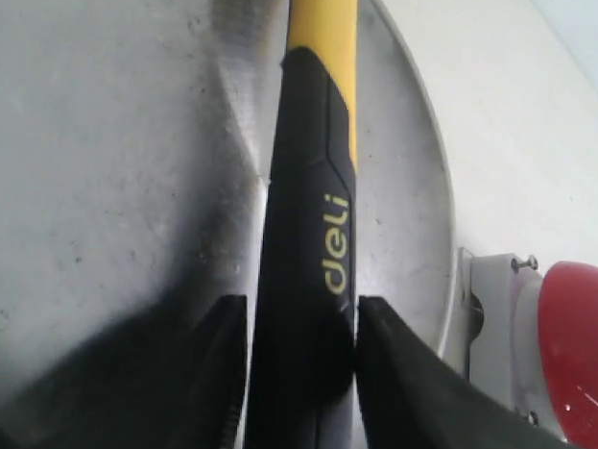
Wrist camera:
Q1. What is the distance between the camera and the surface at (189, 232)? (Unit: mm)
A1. I'd say 138 millimetres.

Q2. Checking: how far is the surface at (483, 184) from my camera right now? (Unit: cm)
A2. Approximately 27.5 centimetres.

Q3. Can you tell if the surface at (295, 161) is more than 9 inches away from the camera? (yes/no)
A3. no

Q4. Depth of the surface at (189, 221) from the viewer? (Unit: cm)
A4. It's roughly 13.8 centimetres from the lens.

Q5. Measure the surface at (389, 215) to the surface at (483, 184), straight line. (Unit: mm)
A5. Around 103 millimetres.

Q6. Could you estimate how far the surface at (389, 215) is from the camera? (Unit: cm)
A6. 20.1 centimetres.

